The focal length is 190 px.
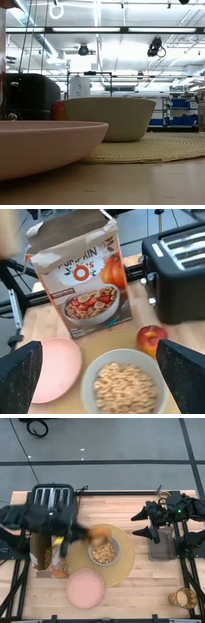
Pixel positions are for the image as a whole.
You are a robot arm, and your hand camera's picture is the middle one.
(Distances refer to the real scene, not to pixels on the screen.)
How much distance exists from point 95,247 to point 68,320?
0.716ft

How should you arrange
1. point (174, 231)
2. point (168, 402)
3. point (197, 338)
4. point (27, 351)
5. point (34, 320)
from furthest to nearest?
point (34, 320)
point (174, 231)
point (197, 338)
point (168, 402)
point (27, 351)

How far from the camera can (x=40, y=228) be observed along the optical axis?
0.413 metres

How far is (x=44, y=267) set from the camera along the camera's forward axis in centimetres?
38.4

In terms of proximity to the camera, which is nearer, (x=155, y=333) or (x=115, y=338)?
(x=155, y=333)

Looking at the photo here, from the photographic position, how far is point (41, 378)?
1.633ft

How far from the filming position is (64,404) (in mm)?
433

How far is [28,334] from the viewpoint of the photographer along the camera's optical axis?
642 millimetres

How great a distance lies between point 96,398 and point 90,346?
163 millimetres

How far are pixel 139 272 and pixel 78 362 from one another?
425 millimetres

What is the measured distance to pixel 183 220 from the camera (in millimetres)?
2892

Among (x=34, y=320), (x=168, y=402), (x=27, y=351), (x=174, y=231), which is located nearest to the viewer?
(x=27, y=351)

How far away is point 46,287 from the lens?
0.452 m

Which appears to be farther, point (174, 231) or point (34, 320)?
point (34, 320)

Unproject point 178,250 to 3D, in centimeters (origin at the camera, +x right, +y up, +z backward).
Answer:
(20.0, 16.1, -51.3)

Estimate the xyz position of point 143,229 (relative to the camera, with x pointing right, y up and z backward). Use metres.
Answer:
(0.626, 1.282, -2.956)

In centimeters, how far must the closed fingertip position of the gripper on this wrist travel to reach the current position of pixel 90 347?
44.1

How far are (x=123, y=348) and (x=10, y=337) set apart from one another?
0.403 m

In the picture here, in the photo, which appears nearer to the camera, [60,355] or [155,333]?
[155,333]

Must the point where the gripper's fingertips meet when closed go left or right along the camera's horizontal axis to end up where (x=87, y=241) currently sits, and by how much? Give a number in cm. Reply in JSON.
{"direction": "left", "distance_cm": 2.9}

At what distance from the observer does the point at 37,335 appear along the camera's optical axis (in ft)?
2.056

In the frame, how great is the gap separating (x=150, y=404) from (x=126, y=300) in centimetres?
26.1

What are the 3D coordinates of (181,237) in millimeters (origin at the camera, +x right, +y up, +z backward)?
(227, 214, -561)

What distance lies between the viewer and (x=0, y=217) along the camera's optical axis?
497mm

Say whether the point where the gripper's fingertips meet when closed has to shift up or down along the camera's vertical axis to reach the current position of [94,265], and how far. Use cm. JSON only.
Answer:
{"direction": "up", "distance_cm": 12.6}

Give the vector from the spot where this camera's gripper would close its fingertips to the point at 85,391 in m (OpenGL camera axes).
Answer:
(-0.036, -0.153, -0.286)
